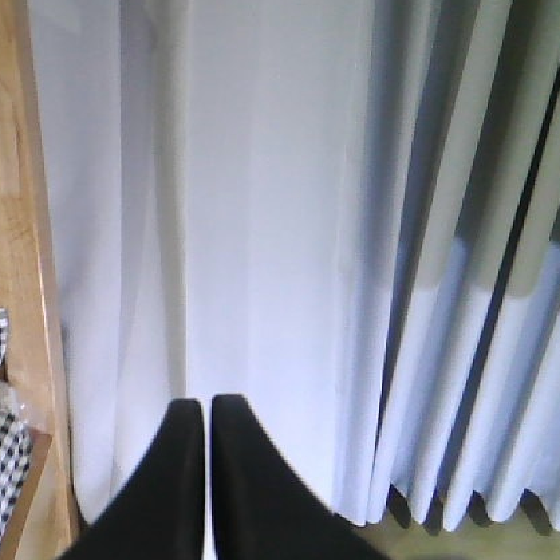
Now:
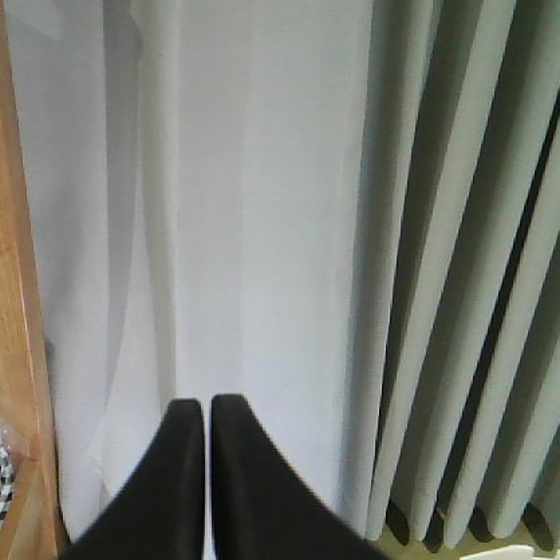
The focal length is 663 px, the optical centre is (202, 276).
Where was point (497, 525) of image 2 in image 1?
[496, 510]
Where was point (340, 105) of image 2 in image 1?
[345, 97]
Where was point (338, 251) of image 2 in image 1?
[341, 237]
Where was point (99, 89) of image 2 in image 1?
[115, 81]
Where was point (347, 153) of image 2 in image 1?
[351, 143]
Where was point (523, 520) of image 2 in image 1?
[521, 505]
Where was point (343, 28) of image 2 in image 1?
[348, 24]
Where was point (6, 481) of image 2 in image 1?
[23, 452]
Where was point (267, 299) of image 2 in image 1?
[273, 284]
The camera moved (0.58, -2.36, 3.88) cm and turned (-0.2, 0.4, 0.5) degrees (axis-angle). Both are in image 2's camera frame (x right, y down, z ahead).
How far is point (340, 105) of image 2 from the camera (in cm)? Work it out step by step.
In image 1: (345, 97)
Lens distortion: small
Corrected for the turn = (345, 97) rotated by (0.2, -0.4, -0.5) degrees = (339, 94)
Disparity in y = 94 - 105 = -11 px
Pixels from centre = 94 - 276 = -182 px
Depth = (focal length * move down - pixels from centre * move ahead) / disparity = (663 * (-2.36) - (-182) * 3.88) / (-11) = (-1564.68 - (-706.16)) / (-11) = -858.52 / (-11) = 78.0 cm
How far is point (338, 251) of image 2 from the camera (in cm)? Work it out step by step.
In image 1: (341, 237)
Lens distortion: small
Corrected for the turn = (341, 237) rotated by (0.2, -0.4, -0.5) degrees = (336, 234)
Disparity in y = 234 - 251 = -17 px
Pixels from centre = 234 - 276 = -42 px
Depth = (focal length * move down - pixels from centre * move ahead) / disparity = (663 * (-2.36) - (-42) * 3.88) / (-17) = (-1564.68 - (-162.96)) / (-17) = -1401.72 / (-17) = 82.5 cm
